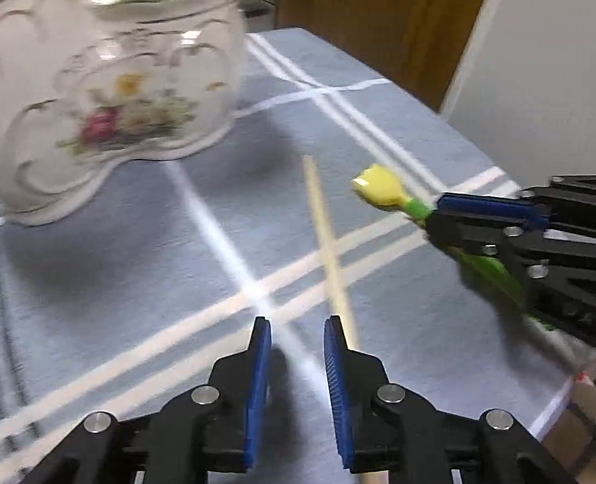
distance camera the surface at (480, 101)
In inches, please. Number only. 10.5
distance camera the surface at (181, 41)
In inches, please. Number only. 5.1
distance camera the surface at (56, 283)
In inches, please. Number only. 5.4
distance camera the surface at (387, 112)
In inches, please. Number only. 9.3
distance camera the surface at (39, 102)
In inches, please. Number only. 4.0
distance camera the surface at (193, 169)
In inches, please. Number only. 7.3
